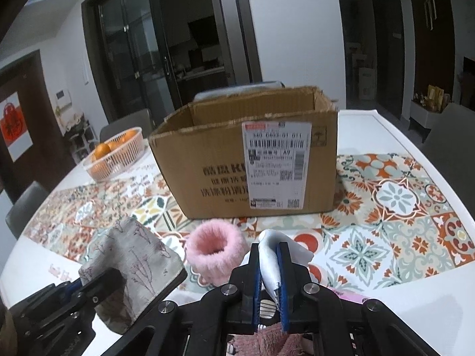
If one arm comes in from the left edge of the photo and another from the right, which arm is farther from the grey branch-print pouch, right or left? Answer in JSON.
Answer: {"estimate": "right"}
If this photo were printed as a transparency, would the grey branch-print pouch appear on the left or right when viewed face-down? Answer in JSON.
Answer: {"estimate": "right"}
